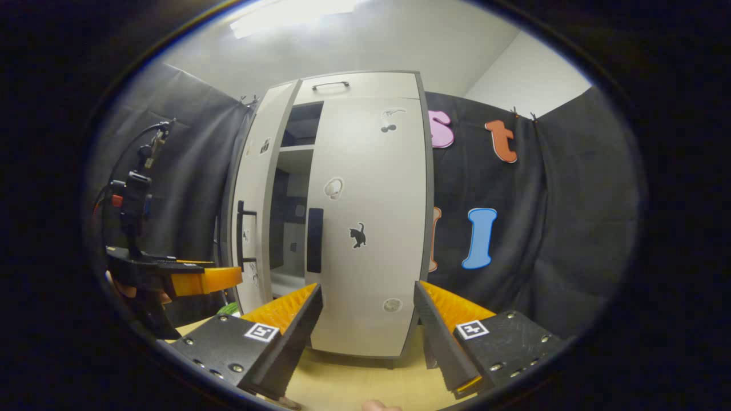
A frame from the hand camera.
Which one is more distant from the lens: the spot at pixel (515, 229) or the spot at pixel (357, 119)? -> Of the spot at pixel (515, 229) and the spot at pixel (357, 119), the one with the larger depth is the spot at pixel (515, 229).
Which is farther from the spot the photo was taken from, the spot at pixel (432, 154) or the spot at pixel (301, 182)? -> Of the two, the spot at pixel (432, 154) and the spot at pixel (301, 182), the farther is the spot at pixel (301, 182).
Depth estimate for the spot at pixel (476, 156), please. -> In camera coordinates, the spot at pixel (476, 156) has a depth of 68.5 cm.
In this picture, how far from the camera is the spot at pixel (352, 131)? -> The spot at pixel (352, 131) is at a depth of 40.2 cm.
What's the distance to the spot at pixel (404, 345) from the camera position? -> Seen from the camera, the spot at pixel (404, 345) lies at a depth of 34.3 cm.
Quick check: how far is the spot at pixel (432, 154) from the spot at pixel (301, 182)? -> Taking depth into account, the spot at pixel (432, 154) and the spot at pixel (301, 182) are 52.4 cm apart.
